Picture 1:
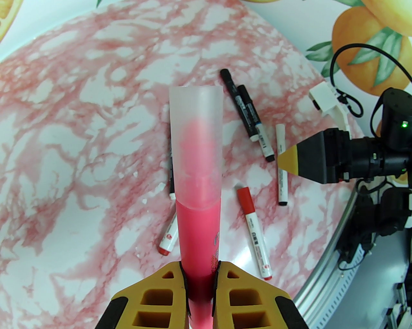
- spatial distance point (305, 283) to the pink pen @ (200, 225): 13.7 in
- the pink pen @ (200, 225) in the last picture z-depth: 2.7 in
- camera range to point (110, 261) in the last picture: 9.1 in
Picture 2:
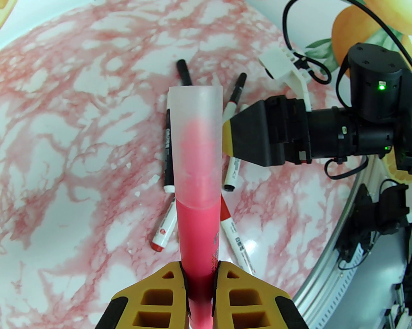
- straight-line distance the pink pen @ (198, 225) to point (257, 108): 5.7 in
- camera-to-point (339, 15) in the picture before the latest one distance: 14.5 in
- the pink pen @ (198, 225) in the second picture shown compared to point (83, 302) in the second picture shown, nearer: the pink pen @ (198, 225) in the second picture shown
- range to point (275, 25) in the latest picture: 20.6 in
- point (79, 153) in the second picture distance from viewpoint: 9.5 in
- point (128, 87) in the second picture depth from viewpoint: 11.4 in
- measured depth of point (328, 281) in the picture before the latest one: 12.4 in
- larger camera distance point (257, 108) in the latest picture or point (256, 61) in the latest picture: point (256, 61) in the latest picture
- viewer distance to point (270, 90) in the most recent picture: 15.3 in
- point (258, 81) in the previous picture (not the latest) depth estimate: 15.7 in
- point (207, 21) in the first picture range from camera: 16.6 in
